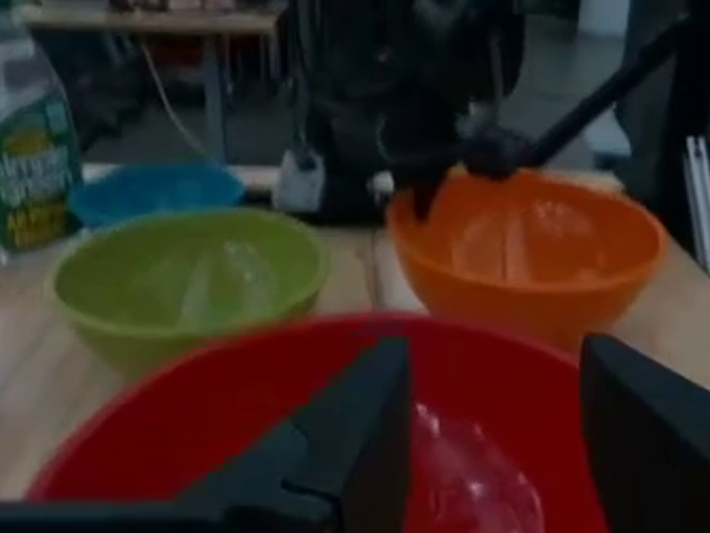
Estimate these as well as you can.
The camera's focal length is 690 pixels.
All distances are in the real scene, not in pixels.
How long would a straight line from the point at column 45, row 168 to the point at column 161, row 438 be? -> approx. 0.405 m
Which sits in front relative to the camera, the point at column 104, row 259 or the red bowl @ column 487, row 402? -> the red bowl @ column 487, row 402
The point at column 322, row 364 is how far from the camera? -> approx. 0.365 m
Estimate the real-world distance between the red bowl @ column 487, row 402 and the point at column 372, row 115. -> approx. 0.226 m
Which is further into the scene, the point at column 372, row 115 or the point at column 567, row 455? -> the point at column 372, row 115
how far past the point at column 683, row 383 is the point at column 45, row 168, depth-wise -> approx. 0.555 m
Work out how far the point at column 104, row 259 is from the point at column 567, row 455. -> approx. 0.359 m
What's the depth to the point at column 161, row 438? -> approx. 0.315 m
